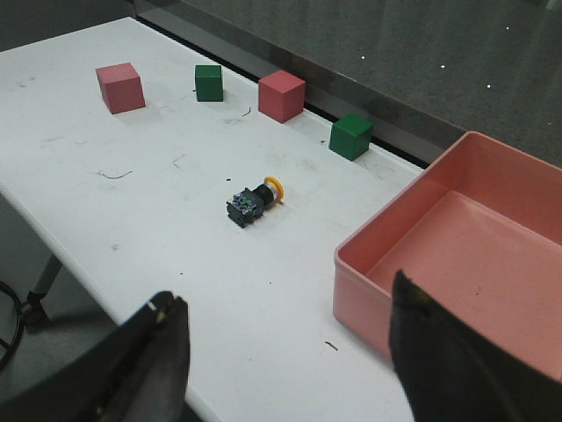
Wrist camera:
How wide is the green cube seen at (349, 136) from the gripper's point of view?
About 0.066 metres
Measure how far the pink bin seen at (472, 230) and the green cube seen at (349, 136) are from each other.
About 0.222 metres
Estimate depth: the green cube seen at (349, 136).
About 0.671 metres
